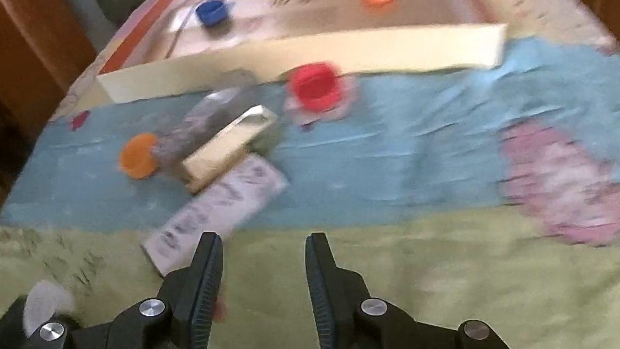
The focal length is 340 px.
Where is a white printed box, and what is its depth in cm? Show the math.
Location: (218, 212)
Endpoints: (152, 262), (275, 168)
Size in the image = √((275 − 152)² + (262 − 168)²) = 155 px
Real size ≈ 7.6 cm
Depth = focal length × real size / size in the image = 340 × 7.6 / 155 = 16.7 cm
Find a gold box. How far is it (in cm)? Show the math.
Location: (229, 152)
Endpoints: (187, 180), (272, 112)
Size in the image = √((272 − 187)² + (180 − 112)²) = 109 px
Real size ≈ 5.9 cm
Depth = focal length × real size / size in the image = 340 × 5.9 / 109 = 18.4 cm
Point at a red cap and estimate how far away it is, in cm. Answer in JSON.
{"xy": [317, 88], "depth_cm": 19.8}
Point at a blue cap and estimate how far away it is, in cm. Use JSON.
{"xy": [215, 14], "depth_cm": 28.9}
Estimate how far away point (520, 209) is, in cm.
12.2
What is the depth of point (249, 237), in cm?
15.7
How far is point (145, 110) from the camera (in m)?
0.25
